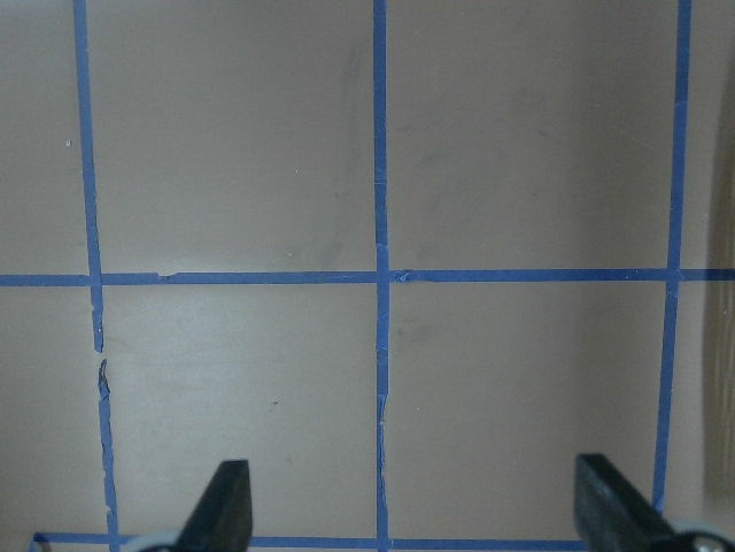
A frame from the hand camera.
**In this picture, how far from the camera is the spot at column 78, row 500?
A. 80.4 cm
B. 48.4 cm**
B. 48.4 cm

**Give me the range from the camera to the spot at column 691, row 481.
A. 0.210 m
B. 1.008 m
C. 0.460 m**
C. 0.460 m

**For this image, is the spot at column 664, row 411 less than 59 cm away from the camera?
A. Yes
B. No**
A. Yes

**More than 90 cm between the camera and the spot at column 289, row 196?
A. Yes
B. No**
B. No

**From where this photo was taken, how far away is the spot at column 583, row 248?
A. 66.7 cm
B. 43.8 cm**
B. 43.8 cm

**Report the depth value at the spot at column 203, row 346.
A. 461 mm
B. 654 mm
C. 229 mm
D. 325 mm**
A. 461 mm

